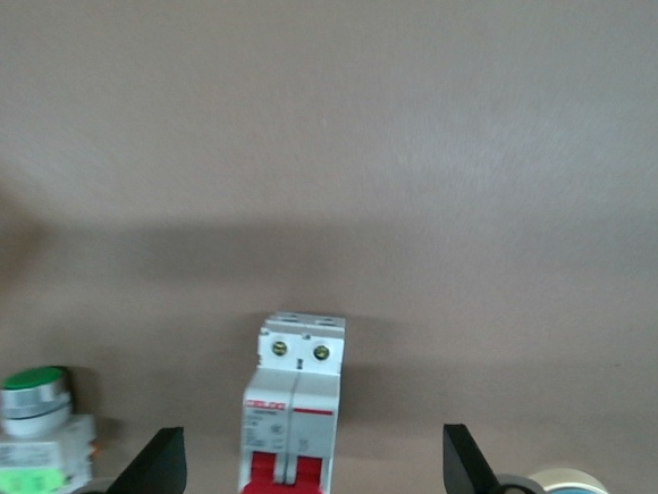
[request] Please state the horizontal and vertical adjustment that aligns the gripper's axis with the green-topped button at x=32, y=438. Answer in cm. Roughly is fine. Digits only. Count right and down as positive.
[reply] -14, 3
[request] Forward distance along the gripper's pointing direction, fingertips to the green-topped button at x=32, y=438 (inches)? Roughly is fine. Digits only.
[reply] 2
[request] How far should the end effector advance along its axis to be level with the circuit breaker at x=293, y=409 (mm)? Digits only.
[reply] 6
